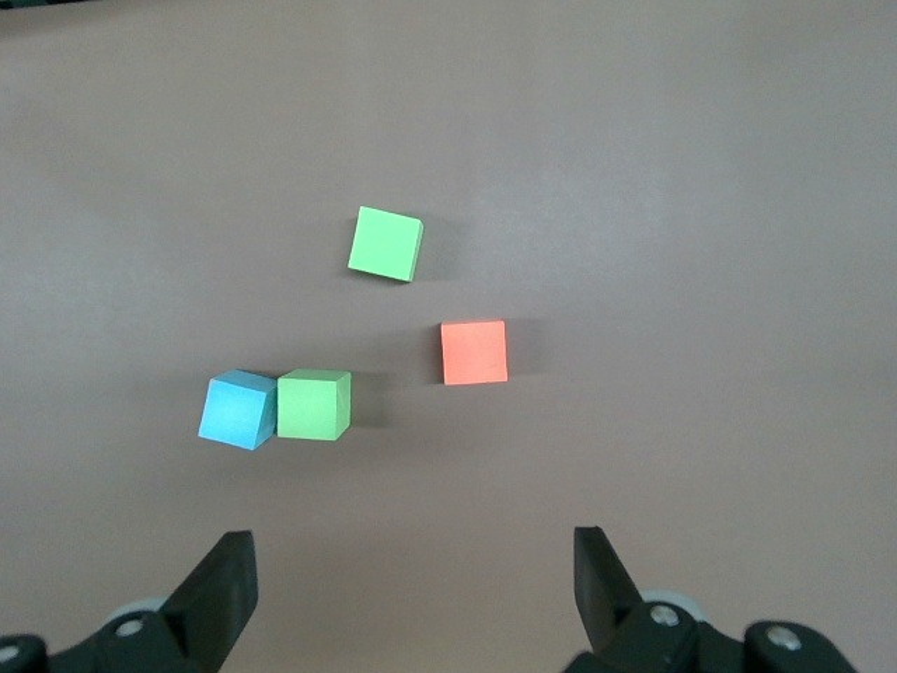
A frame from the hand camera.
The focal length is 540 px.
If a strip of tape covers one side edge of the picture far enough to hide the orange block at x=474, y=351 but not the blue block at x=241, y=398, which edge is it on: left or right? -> right
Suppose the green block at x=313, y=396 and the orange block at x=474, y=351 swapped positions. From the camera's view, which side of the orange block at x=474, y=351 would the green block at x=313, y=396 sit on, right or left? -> right
